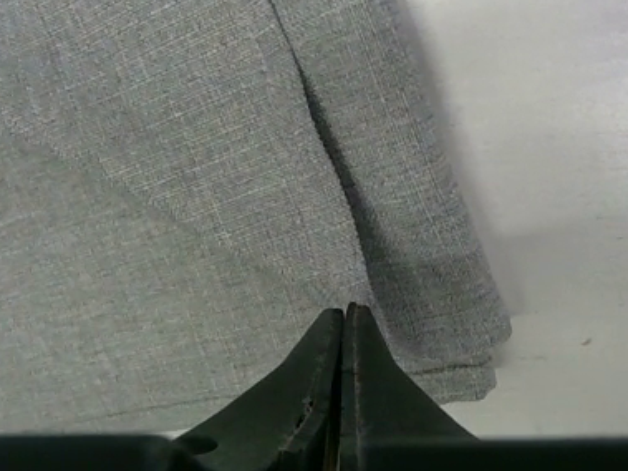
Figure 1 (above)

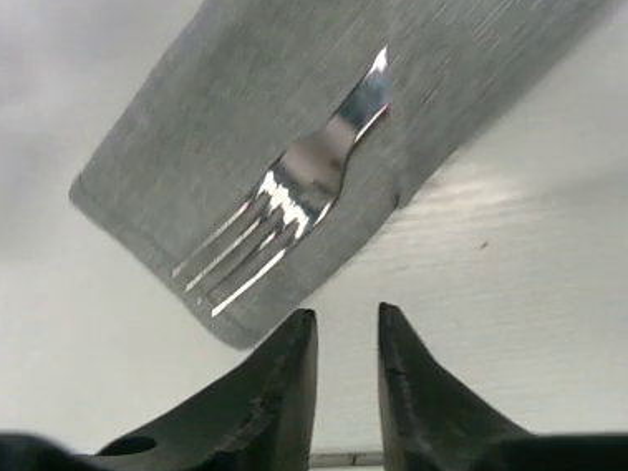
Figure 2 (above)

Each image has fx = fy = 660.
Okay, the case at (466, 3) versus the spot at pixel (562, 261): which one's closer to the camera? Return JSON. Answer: {"result": "case at (466, 3)"}
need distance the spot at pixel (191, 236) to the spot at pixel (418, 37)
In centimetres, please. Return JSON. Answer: {"result_cm": 10.9}
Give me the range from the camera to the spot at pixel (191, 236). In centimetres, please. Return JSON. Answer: {"result_cm": 23.5}
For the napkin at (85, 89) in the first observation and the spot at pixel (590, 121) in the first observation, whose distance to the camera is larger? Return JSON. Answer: {"result": "napkin at (85, 89) in the first observation"}
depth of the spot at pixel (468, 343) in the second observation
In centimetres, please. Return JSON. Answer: {"result_cm": 22.9}
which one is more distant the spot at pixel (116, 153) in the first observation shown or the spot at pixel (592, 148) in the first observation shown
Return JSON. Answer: {"result": "spot at pixel (116, 153) in the first observation shown"}
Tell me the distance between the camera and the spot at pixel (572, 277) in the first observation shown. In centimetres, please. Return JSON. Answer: {"result_cm": 16.6}
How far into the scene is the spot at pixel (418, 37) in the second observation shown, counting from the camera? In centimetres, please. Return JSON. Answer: {"result_cm": 16.9}
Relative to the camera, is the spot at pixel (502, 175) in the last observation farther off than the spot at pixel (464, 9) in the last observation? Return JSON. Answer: {"result": true}
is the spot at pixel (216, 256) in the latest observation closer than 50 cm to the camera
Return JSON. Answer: {"result": true}
